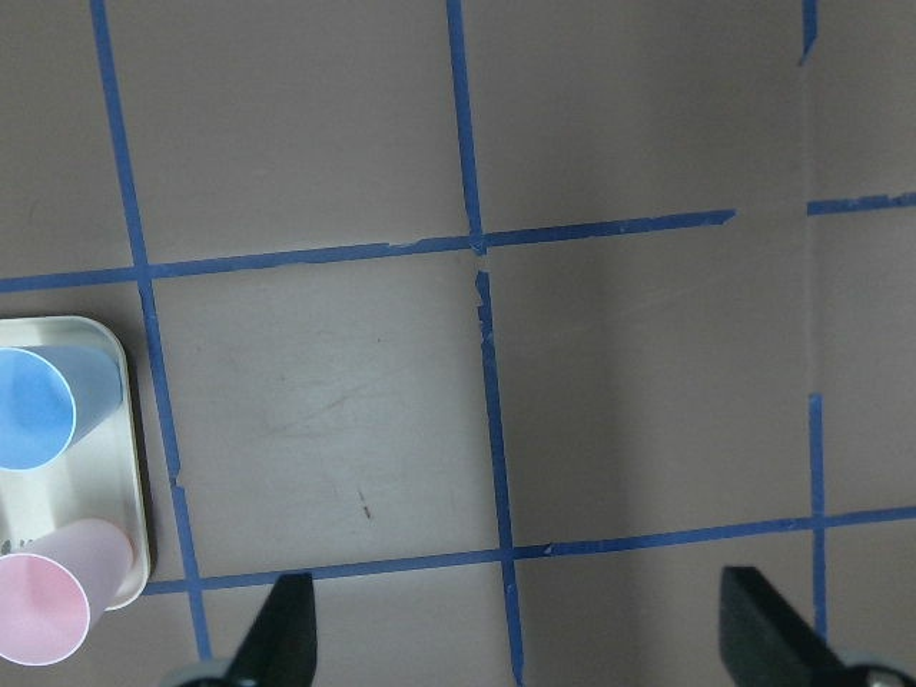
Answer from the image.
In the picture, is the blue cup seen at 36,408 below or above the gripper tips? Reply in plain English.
The blue cup seen at 36,408 appears above the gripper tips in the picture.
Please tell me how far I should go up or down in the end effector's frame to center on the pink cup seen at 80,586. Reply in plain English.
12.2 cm down relative to the gripper axis.
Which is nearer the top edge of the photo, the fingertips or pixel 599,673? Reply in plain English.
The fingertips are nearer the top of the photo than pixel 599,673.
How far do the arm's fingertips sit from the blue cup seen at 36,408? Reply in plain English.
About 43.2 cm.
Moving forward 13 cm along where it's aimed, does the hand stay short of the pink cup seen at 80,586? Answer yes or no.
yes
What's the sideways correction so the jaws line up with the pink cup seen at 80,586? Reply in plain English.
Close to 25.4 cm to the left.
